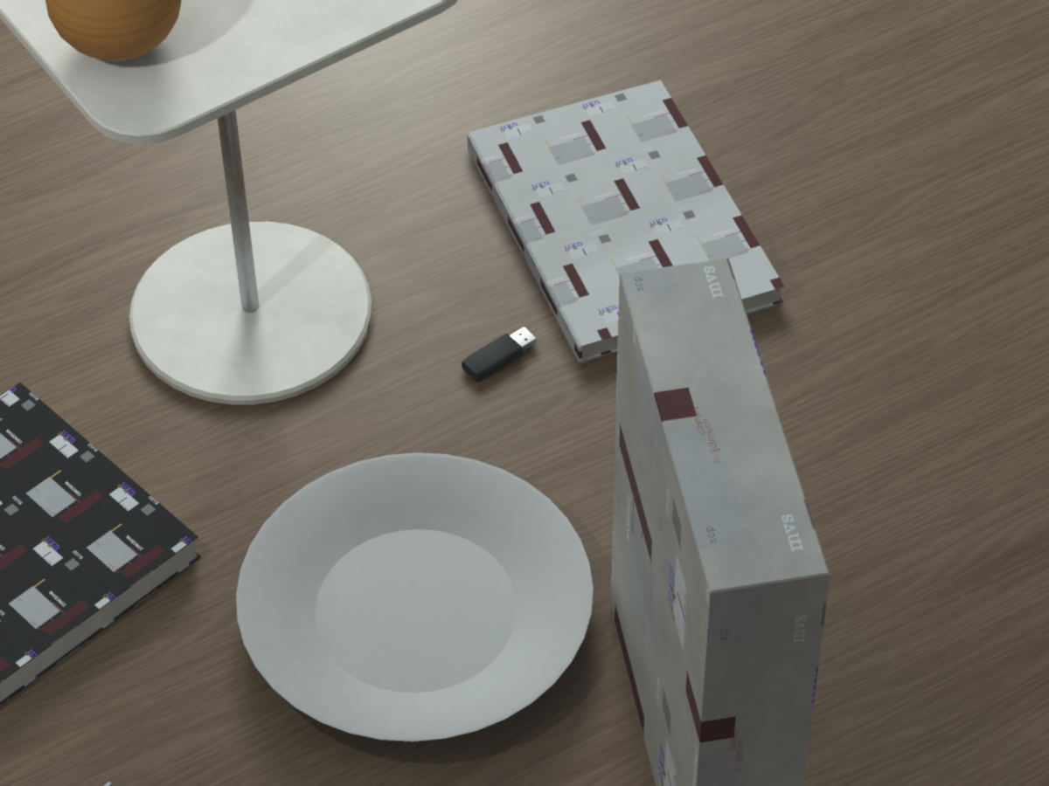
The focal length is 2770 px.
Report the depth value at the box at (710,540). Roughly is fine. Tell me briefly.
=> Approximately 4ft.
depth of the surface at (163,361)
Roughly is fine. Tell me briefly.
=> Roughly 5ft from the viewpoint.
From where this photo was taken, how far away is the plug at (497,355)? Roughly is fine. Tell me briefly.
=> Somewhere near 5ft.
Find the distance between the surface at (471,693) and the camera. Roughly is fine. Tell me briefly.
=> About 5ft.
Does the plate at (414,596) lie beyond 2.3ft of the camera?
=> yes
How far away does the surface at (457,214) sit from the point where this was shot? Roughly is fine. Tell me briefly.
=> 6ft, roughly.
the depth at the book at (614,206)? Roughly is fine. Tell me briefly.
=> It's roughly 6ft from the lens.
